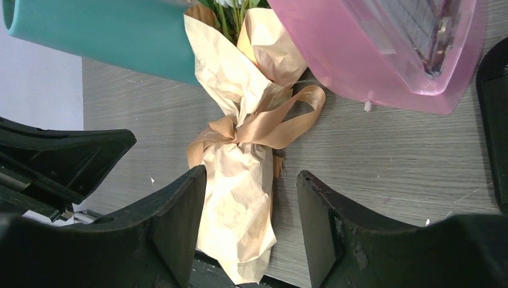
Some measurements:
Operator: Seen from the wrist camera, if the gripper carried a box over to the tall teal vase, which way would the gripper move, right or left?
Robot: Left.
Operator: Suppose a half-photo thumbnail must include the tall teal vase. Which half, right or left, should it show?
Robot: Left.
